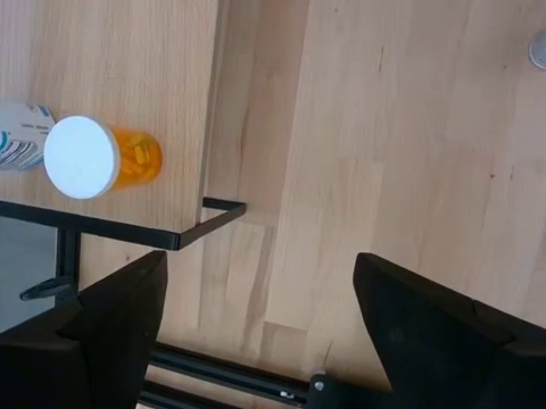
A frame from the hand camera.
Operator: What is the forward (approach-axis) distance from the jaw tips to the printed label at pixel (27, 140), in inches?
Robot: 6.1 inches
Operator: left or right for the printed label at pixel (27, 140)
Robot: left
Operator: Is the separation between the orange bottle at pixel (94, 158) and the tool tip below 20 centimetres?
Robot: yes
